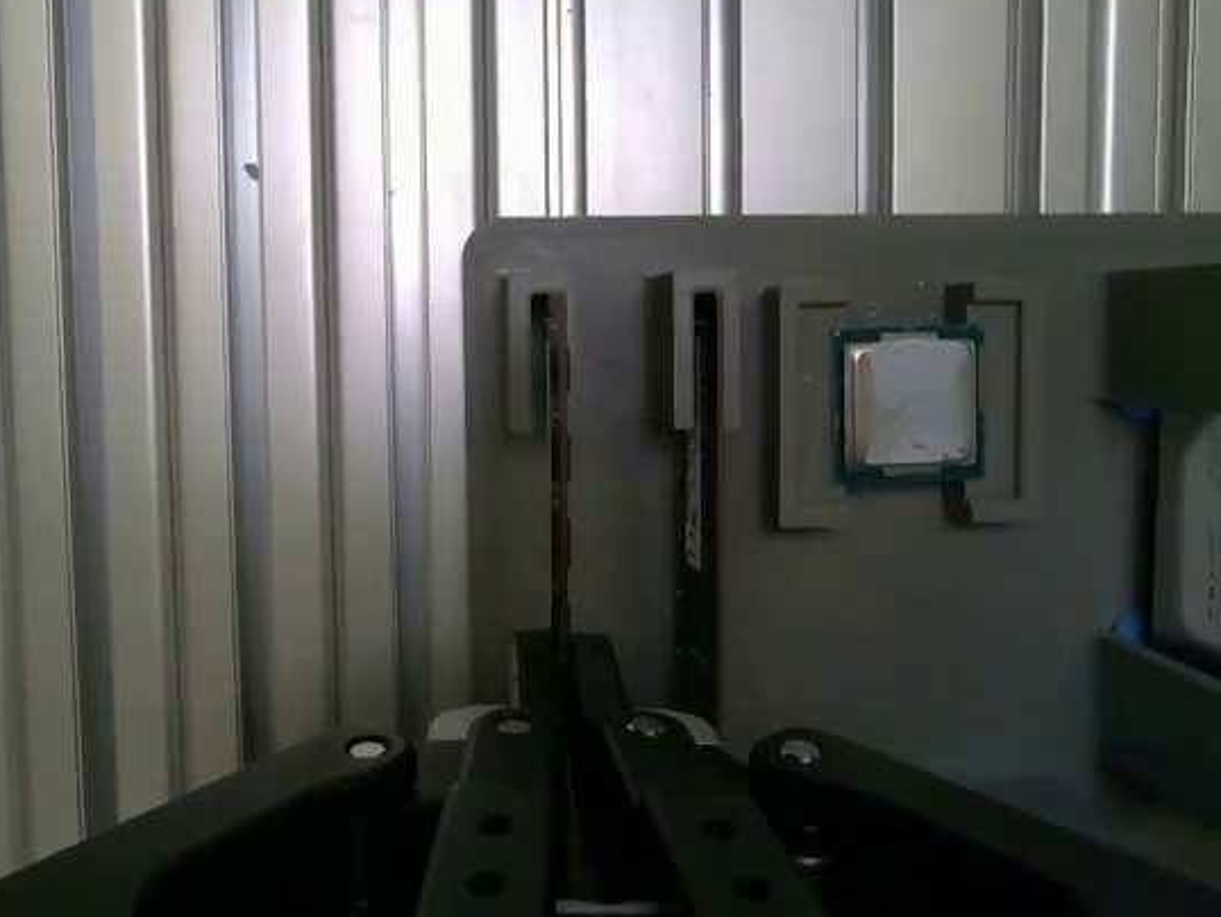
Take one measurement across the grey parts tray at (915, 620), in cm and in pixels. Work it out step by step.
Actual span ≈ 17.2 cm
Edge pixels: (470, 507), (1147, 507)
Apparent span = 1147 - 470 = 677 px
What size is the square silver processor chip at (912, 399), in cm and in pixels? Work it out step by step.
Actual span ≈ 3.3 cm
Edge pixels: (912, 332), (912, 470)
Apparent span = 470 - 332 = 138 px
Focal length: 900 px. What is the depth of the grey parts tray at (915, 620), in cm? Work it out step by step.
Depth = focal length × actual span / apparent span = 900 × 17.2 / 677 = 22.9 cm
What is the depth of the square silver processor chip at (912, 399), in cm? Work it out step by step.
Depth = focal length × actual span / apparent span = 900 × 3.3 / 138 = 21.5 cm
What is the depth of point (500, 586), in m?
0.220
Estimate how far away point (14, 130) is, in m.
0.214
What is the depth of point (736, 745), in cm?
22.4
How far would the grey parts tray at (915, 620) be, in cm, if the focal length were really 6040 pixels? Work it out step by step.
Depth = focal length × actual span / apparent span = 6040 × 17.2 / 677 = 153.5 cm
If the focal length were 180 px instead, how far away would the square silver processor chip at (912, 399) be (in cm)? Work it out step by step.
Depth = focal length × actual span / apparent span = 180 × 3.3 / 138 = 4.3 cm
